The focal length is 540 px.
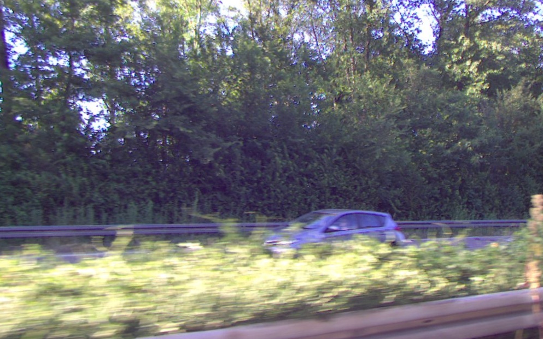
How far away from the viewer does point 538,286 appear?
176 inches

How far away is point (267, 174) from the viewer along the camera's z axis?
2308 centimetres

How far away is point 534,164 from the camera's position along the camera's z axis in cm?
3457

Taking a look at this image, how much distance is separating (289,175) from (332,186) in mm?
2261

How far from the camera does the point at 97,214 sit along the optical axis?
18740 mm

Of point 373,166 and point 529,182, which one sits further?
point 529,182

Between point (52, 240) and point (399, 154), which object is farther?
point (399, 154)

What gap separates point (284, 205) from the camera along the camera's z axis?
2367cm

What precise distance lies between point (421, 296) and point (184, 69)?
15583mm

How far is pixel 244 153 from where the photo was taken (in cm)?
2345

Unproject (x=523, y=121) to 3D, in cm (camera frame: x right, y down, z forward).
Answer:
(1684, -306, 3726)

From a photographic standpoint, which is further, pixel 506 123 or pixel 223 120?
pixel 506 123

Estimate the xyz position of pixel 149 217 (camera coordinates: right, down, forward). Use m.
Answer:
(-4.23, 1.58, 18.27)

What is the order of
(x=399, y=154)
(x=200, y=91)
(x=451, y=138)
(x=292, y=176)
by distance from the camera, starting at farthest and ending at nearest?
(x=451, y=138) → (x=399, y=154) → (x=292, y=176) → (x=200, y=91)

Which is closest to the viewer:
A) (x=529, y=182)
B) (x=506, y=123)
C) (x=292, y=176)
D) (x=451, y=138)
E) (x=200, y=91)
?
(x=200, y=91)

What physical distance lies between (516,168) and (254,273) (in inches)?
1322

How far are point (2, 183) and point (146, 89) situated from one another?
264 inches

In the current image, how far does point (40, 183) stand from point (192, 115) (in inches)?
276

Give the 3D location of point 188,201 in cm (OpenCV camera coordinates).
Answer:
(-328, 122, 2107)

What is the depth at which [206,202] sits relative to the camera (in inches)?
833

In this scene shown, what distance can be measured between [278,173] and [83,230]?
935 centimetres

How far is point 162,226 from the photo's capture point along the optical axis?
18.1 meters

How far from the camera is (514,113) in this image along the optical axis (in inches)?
1400
